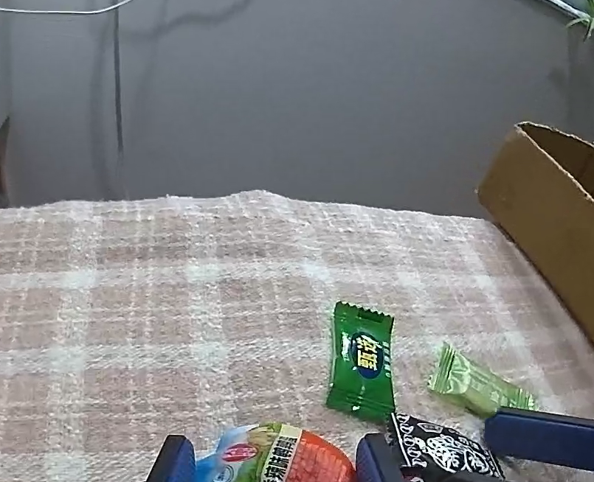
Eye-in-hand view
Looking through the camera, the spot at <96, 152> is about 57.9 centimetres away.
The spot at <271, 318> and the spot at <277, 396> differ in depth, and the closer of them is the spot at <277, 396>.
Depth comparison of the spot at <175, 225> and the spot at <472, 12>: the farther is the spot at <472, 12>.
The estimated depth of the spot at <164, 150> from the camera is 60.6 centimetres.
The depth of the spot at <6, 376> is 11.8 centimetres.
